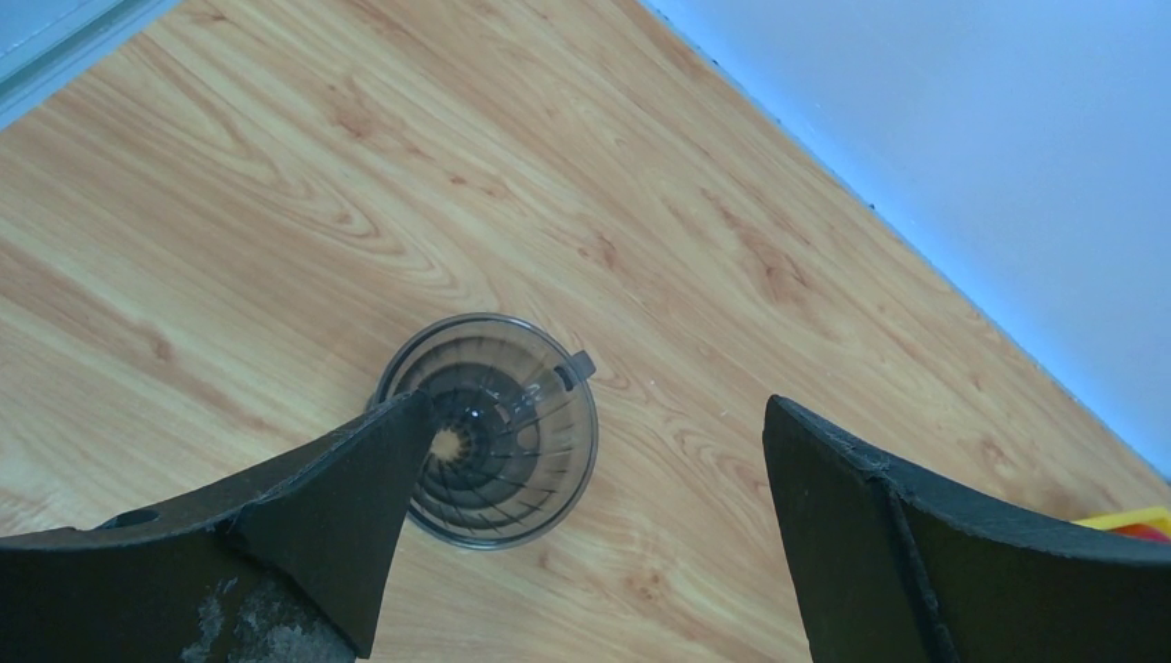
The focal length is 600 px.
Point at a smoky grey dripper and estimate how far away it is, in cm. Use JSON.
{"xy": [504, 428], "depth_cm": 32.2}
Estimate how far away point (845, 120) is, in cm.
56.8
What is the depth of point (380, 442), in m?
0.120
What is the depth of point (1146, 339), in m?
0.633
